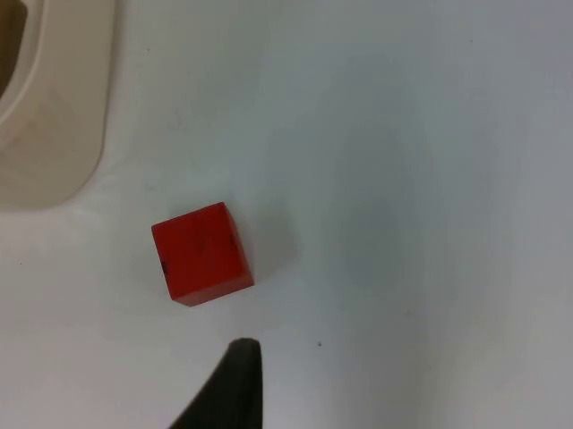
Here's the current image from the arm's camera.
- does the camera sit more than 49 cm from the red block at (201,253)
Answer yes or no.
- No
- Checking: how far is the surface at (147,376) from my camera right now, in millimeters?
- About 373 mm
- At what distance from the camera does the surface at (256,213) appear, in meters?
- About 0.395 m
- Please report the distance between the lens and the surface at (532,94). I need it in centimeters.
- About 40.4 cm
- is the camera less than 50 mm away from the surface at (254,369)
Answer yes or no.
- No
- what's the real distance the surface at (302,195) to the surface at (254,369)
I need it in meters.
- About 0.300 m
